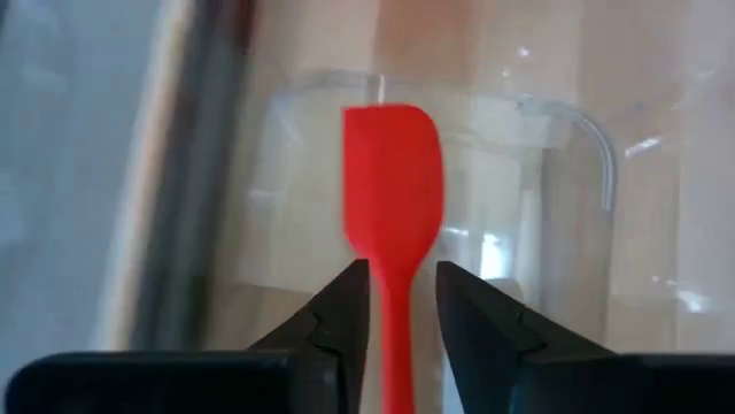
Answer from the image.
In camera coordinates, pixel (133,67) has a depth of 18 cm.
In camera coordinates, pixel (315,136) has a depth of 18 cm.
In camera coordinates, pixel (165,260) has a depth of 16 cm.
